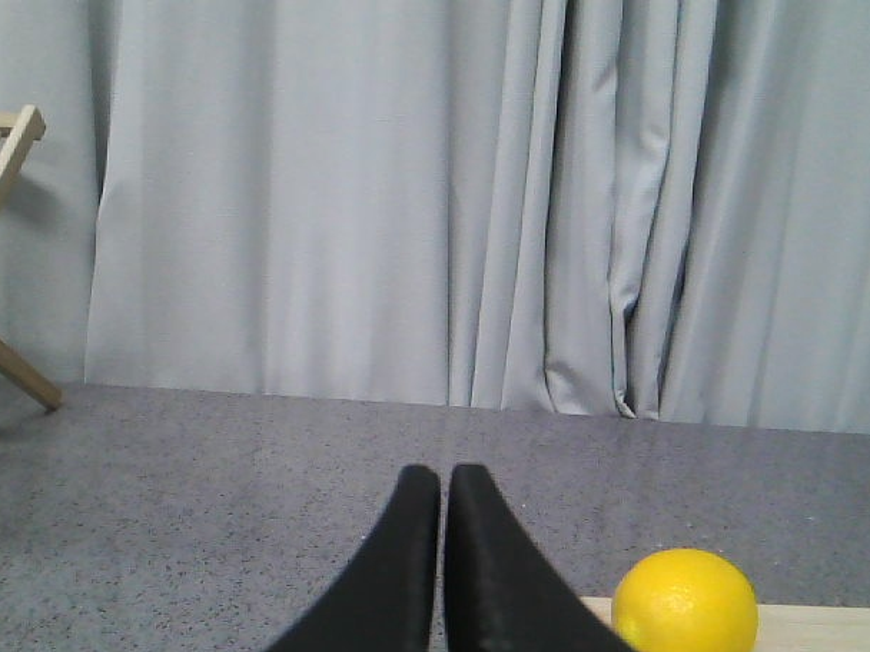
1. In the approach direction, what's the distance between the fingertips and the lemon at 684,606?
The forward distance from the fingertips along the tool axis to the lemon at 684,606 is 18.2 cm.
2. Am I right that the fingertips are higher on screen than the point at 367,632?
Yes.
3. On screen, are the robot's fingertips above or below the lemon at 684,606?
The robot's fingertips appear above the lemon at 684,606 in the photo.
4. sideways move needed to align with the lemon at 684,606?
The left/right gap between the gripper fingers and the lemon at 684,606 measures 12.2 cm to the right.
